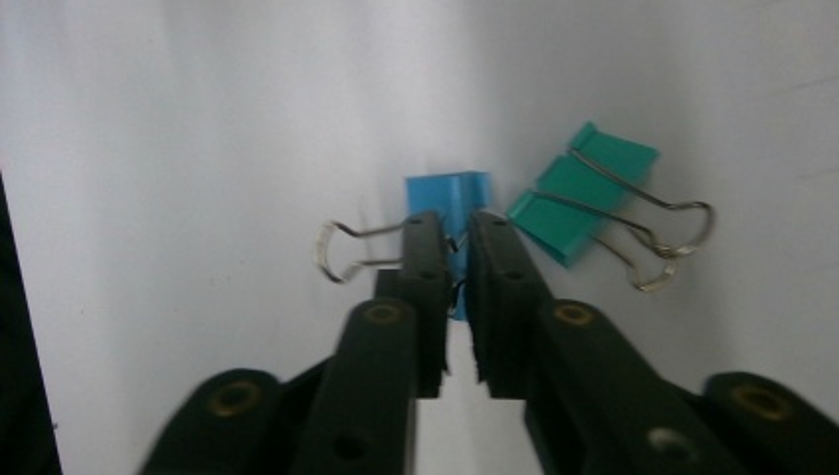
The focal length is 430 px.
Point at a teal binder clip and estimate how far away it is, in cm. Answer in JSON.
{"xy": [562, 212], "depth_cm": 13.4}
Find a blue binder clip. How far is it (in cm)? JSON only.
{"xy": [452, 192], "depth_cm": 12.7}
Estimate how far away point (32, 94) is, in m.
0.157
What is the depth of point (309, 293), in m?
0.152
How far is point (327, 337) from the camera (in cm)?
15.2
